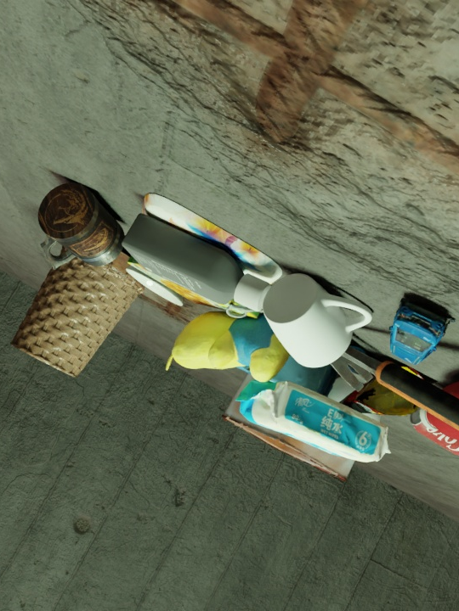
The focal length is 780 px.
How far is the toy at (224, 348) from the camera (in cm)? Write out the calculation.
Endpoints: (174, 341), (288, 357)
Real span ≈ 16.4 cm
Span in pixels = √((288 - 174)² + (357 - 341)²) = 115 px
Depth = focal length × real span / span in pixels = 780 × 16.4 / 115 = 111.2 cm
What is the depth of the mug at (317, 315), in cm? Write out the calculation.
Endpoints: (264, 297), (350, 344)
Real span ≈ 11.1 cm
Span in pixels = √((350 - 264)² + (344 - 297)²) = 98 px
Depth = focal length × real span / span in pixels = 780 × 11.1 / 98 = 88.3 cm
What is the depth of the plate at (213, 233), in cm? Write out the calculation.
Endpoints: (144, 196), (280, 277)
Real span ≈ 19.5 cm
Span in pixels = √((280 - 144)² + (277 - 196)²) = 158 px
Depth = focal length × real span / span in pixels = 780 × 19.5 / 158 = 96.3 cm
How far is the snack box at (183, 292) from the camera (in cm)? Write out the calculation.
Endpoints: (129, 264), (258, 316)
Real span ≈ 19.3 cm
Span in pixels = √((258 - 129)² + (316 - 264)²) = 139 px
Depth = focal length × real span / span in pixels = 780 × 19.3 / 139 = 108.3 cm
